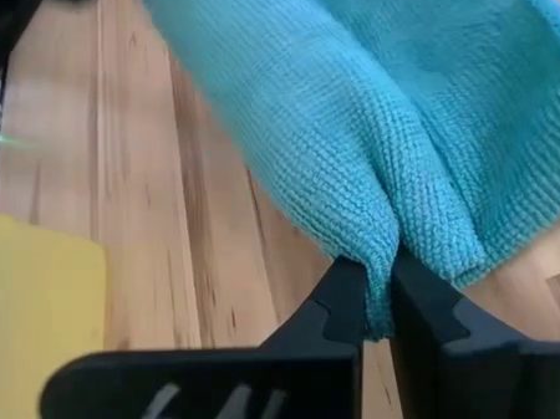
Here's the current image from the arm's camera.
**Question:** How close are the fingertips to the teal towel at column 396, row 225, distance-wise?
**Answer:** From the fingertips, the distance to the teal towel at column 396, row 225 comes to 0.5 in.

